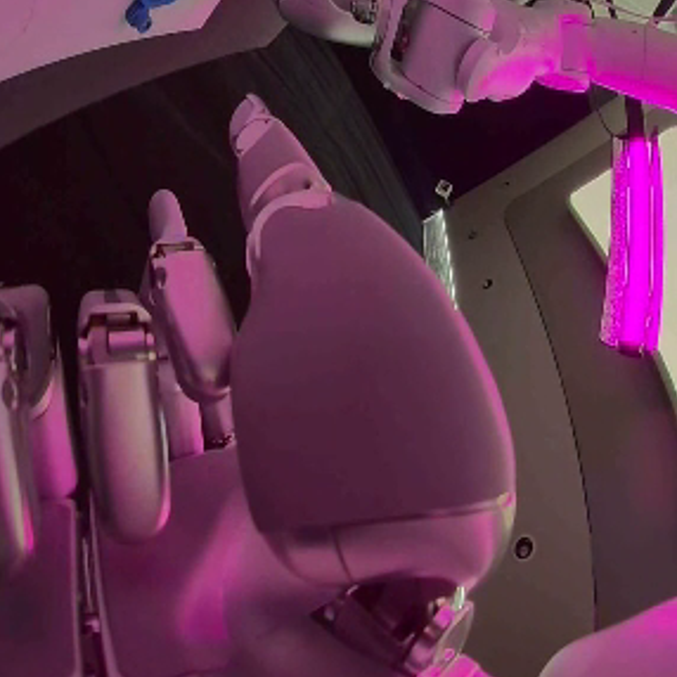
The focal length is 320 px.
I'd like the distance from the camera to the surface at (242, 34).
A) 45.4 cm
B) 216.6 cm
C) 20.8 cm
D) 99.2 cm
A

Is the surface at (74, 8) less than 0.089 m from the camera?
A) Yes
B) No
B

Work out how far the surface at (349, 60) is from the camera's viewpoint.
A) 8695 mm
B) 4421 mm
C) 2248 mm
C

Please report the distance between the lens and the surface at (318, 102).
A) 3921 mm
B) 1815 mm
B

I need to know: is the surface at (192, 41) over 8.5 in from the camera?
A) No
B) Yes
B

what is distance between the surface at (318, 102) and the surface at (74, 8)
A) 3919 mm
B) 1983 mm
B

